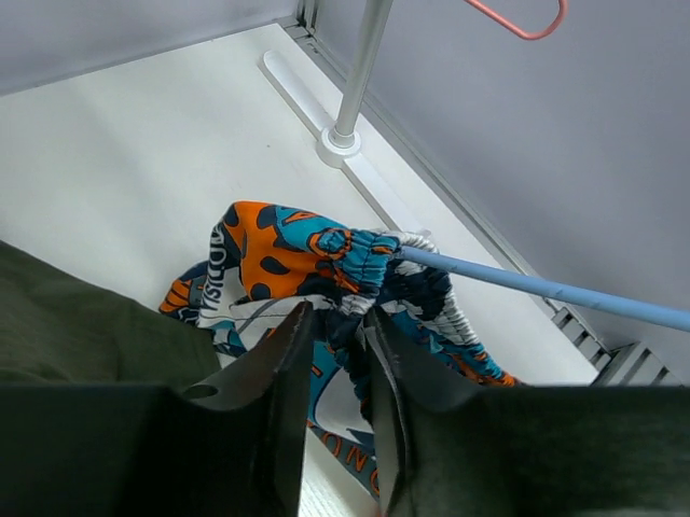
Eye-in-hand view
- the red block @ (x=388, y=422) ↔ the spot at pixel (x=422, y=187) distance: not found
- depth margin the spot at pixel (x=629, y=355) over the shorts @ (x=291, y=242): 38.8 centimeters
